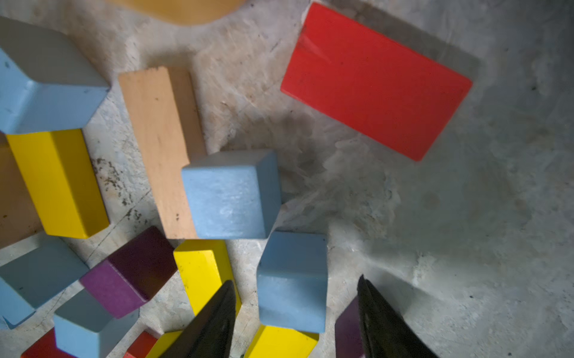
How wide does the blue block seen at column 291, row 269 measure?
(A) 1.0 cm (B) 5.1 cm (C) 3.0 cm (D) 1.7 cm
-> C
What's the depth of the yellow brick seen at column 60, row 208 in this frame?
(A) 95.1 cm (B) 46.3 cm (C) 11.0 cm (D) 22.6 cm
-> C
